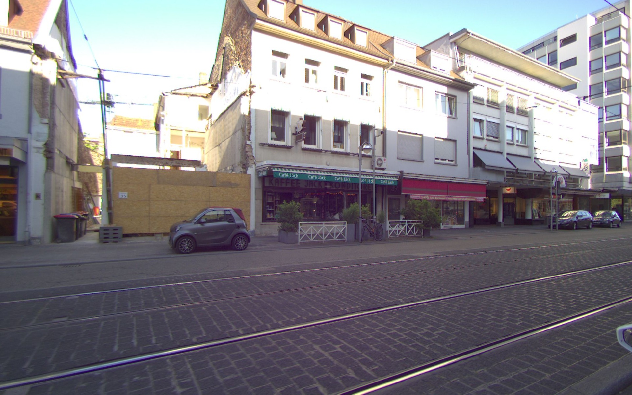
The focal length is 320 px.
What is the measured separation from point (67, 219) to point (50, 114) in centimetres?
405

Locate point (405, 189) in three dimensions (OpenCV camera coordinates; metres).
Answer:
(5.32, -0.60, 19.82)

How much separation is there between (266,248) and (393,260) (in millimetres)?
5442

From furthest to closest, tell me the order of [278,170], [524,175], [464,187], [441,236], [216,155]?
[524,175] > [464,187] > [216,155] > [441,236] > [278,170]

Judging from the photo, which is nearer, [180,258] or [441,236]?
[180,258]

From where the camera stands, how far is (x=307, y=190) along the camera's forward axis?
22521 millimetres

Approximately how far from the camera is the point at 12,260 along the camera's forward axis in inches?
356

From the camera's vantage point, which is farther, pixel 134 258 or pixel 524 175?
pixel 524 175

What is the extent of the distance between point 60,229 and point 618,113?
5760 centimetres

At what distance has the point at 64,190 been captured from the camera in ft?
51.2

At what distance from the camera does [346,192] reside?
23263mm

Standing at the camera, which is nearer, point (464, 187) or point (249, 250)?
point (249, 250)

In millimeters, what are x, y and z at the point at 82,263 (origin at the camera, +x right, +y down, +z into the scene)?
(-6407, 1669, 8807)

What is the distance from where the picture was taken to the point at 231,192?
627 inches

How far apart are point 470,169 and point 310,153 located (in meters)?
14.1

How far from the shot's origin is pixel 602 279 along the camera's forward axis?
6324 mm

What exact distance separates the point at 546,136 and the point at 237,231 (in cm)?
3423

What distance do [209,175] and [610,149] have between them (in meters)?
50.7

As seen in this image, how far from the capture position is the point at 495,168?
26.3 meters

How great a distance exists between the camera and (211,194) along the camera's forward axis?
15462 mm

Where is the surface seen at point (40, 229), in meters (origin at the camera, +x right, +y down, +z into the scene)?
(-10.56, 1.07, 12.30)

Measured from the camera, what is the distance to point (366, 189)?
2011 centimetres

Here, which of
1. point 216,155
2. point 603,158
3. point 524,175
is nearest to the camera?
point 216,155
